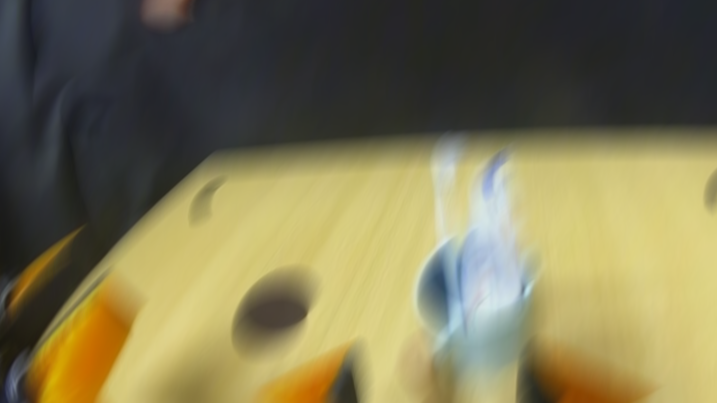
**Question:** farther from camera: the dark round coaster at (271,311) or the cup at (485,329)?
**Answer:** dark round coaster

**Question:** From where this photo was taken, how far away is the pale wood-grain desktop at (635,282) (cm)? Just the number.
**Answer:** 25.6

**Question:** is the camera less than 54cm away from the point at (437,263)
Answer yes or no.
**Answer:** yes

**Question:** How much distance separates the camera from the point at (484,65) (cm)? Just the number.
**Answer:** 42.3

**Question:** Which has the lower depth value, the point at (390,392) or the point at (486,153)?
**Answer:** point at (390,392)

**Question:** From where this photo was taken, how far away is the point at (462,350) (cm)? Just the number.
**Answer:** 21.8

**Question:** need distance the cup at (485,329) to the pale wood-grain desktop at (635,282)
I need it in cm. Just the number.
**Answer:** 18.2

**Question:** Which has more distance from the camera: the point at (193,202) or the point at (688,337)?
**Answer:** point at (193,202)

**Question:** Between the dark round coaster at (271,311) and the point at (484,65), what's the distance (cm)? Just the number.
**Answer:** 41.9

